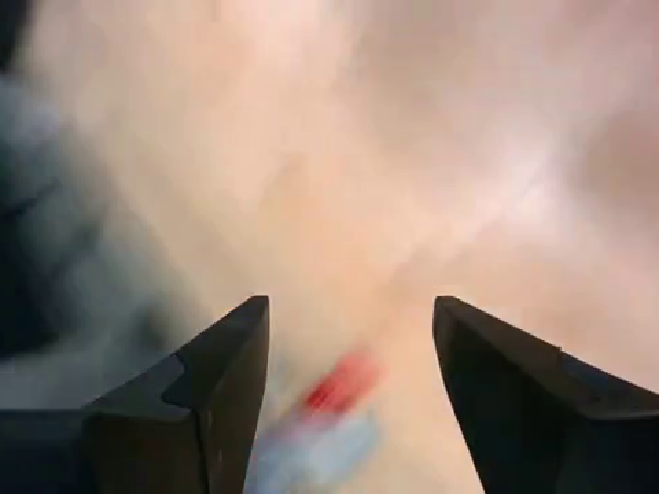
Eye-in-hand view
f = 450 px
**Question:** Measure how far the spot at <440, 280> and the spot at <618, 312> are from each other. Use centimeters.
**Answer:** 10.5 cm.

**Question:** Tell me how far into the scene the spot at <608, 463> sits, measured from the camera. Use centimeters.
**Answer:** 5.5 cm.

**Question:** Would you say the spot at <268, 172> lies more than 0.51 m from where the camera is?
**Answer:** No.

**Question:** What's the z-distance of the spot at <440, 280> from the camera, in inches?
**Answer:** 12.3 in.

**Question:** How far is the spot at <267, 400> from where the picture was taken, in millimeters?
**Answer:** 415 mm.

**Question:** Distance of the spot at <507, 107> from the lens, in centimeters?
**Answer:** 27.2 cm.

